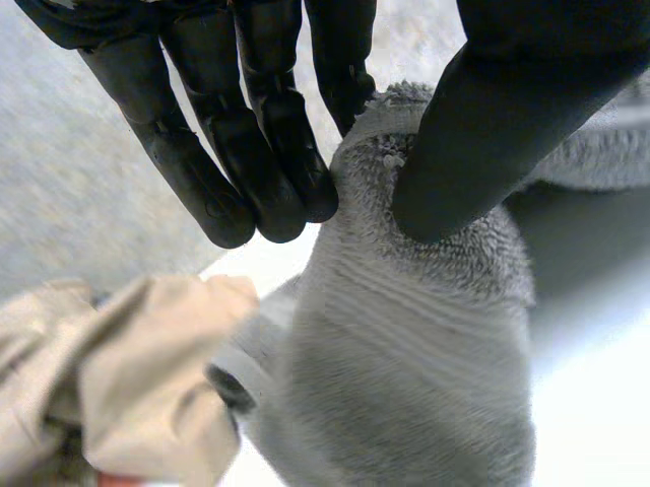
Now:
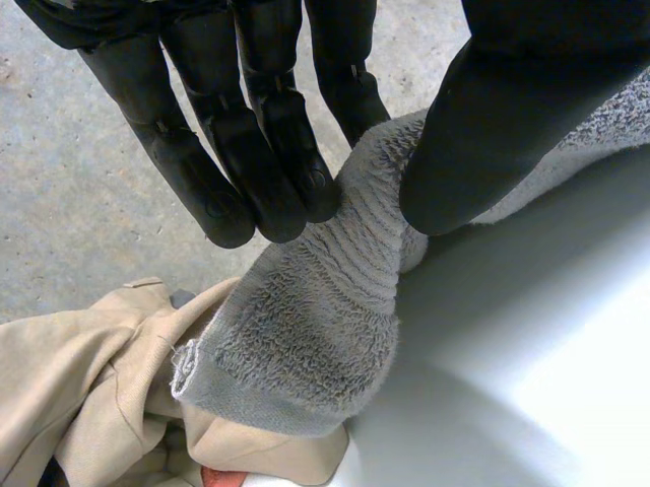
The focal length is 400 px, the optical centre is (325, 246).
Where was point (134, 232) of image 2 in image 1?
[62, 230]
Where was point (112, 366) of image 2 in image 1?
[15, 371]
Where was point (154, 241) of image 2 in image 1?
[83, 241]
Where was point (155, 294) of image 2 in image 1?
[77, 296]
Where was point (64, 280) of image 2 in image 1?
out of view
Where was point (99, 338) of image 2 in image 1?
[3, 341]
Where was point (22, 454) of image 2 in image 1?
out of view
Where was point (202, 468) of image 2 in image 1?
[99, 472]
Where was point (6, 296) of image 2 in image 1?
out of view
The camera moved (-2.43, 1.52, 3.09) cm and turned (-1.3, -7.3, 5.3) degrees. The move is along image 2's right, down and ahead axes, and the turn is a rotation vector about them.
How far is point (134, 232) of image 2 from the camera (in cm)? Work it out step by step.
Same point in image 1: (62, 230)
Lens distortion: small
Corrected for the turn = (62, 230) rotated by (1.3, 7.3, -5.3) degrees = (129, 243)
Shift in y = 243 - 232 = 11 px
Pixels from centre = 243 - 246 = -3 px
Depth = (focal length * move down - pixels from centre * move ahead) / shift = (400 * 1.52 - (-3) * 3.09) / 11 = (608 - (-9.27)) / 11 = 617.27 / 11 = 56.1 cm
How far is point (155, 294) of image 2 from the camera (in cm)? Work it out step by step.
Same point in image 1: (77, 296)
Lens distortion: small
Corrected for the turn = (77, 296) rotated by (1.3, 7.3, -5.3) degrees = (148, 303)
Shift in y = 303 - 294 = 9 px, too small to triangulate
Depth by eye ≈ 46.8 cm
